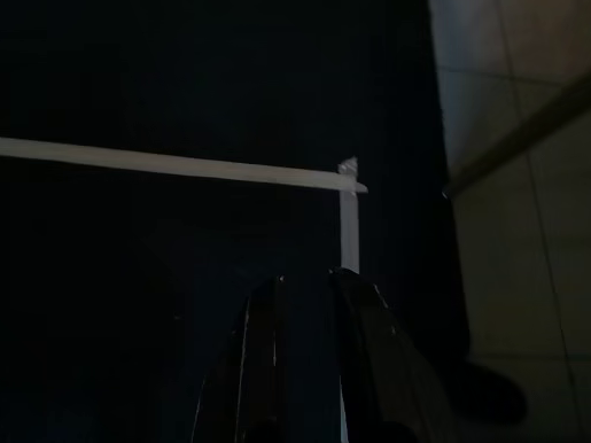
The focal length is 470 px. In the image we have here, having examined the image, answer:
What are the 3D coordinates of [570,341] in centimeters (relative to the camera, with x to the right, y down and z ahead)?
(46.0, 19.9, 81.3)

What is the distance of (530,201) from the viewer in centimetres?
87.2

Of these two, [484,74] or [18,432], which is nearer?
[18,432]

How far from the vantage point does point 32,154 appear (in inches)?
27.05

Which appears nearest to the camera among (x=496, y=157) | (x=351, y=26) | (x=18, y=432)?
(x=18, y=432)

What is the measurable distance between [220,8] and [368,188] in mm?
432

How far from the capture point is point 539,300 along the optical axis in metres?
0.82

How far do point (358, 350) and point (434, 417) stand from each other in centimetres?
1.6

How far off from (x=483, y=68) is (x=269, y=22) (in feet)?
1.44

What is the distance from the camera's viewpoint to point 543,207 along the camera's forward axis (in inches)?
34.54

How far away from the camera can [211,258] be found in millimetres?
701

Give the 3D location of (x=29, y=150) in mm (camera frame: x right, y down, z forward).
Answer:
(-414, -109, 689)

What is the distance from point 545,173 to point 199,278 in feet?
2.21

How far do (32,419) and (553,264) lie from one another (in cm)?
85.7

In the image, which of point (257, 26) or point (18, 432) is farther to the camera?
point (257, 26)

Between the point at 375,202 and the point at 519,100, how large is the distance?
0.40m

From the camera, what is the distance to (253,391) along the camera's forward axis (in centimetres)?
7.3

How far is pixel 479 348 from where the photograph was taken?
2.494ft

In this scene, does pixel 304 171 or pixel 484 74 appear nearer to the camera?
pixel 304 171

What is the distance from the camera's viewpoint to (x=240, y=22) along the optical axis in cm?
83.5

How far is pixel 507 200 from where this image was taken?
2.813ft

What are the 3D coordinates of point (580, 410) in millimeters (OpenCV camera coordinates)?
(451, 299, 782)

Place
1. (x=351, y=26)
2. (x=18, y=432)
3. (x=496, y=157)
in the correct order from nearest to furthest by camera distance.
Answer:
(x=18, y=432) < (x=496, y=157) < (x=351, y=26)
